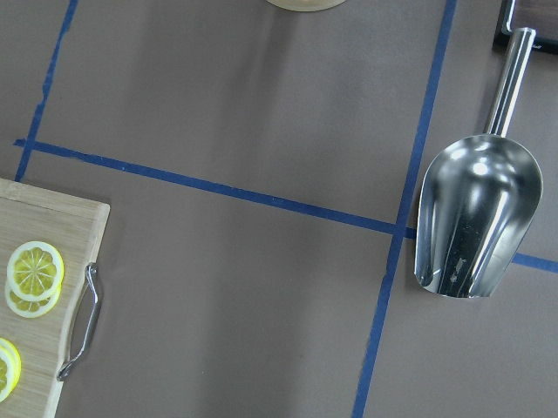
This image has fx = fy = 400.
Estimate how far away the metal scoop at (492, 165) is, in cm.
32.9
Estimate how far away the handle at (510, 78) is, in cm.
35.6
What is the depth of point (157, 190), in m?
0.417
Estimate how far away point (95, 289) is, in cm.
40.6
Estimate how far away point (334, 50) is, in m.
0.414
